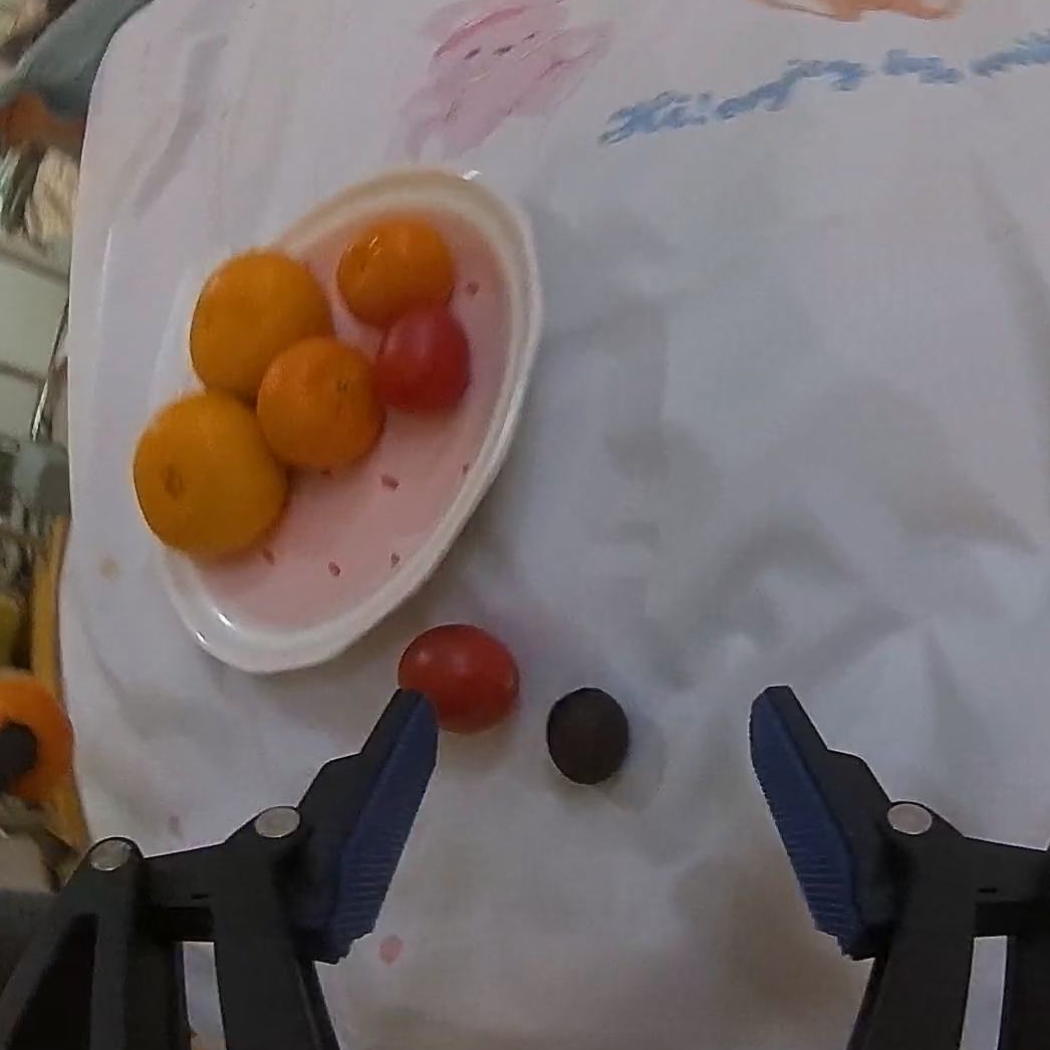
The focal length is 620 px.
Query: Is the dark grape thinner than 2 in in width?
A: Yes B: No
Result: A: Yes
Query: The dark grape remains still. In the picture, must the plate located at [458, 517] travel down or up to get to it?
A: up B: down
Result: B: down
Query: which way does the plate located at [458, 517] move in the image to get to the red tomato located at [460, 678], up or down?
A: up B: down
Result: B: down
